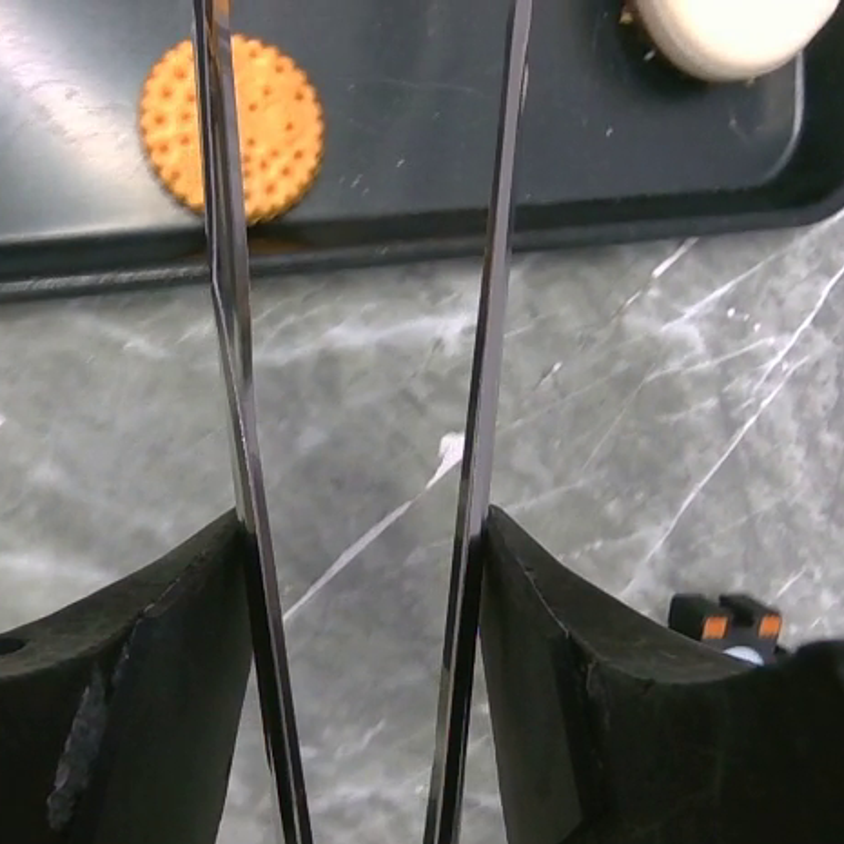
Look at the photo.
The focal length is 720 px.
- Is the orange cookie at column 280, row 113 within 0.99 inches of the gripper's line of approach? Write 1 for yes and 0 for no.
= 0
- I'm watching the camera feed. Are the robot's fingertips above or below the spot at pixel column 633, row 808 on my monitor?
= above
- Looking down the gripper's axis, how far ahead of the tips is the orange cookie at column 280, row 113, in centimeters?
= 10.4
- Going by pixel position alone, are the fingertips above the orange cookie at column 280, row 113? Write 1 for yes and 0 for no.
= 0
